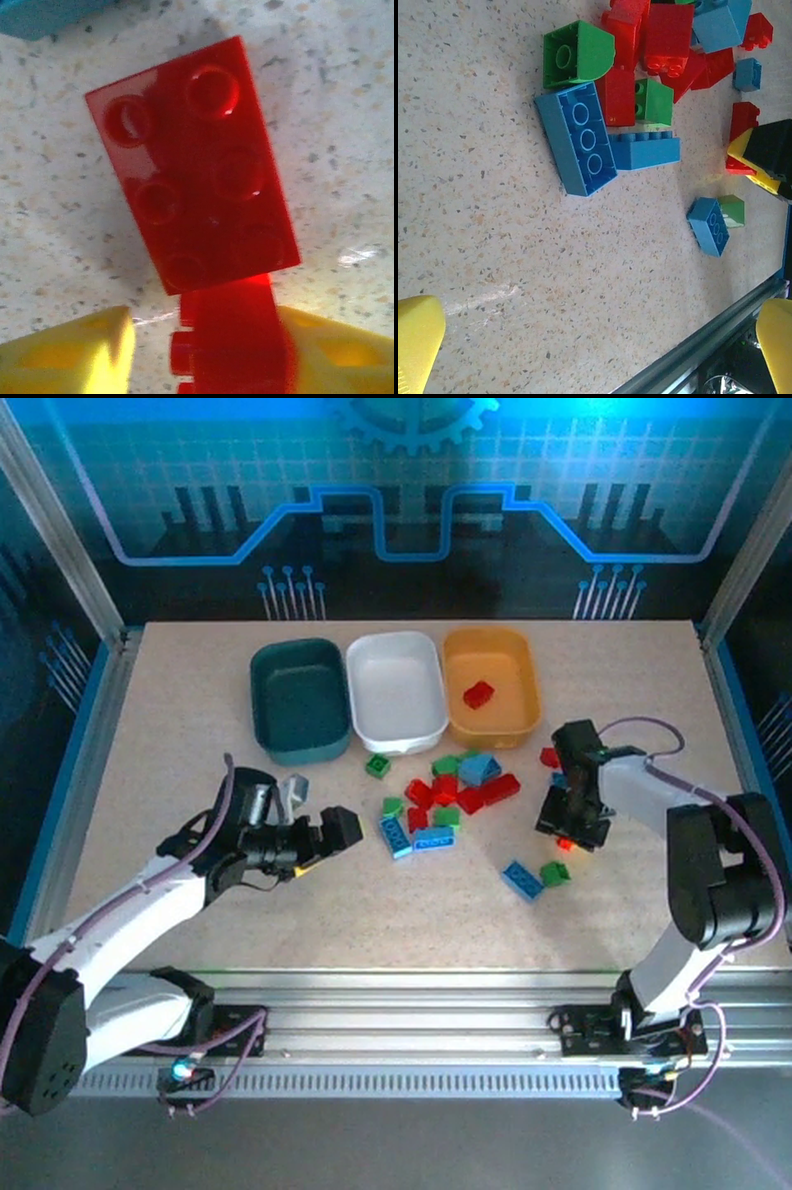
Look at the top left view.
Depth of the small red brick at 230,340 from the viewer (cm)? 6.9
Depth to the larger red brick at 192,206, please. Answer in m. 0.064
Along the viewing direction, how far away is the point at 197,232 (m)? 0.066
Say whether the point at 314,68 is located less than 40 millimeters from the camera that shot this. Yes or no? no
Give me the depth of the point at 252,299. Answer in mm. 78
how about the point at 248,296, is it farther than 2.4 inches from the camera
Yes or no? yes
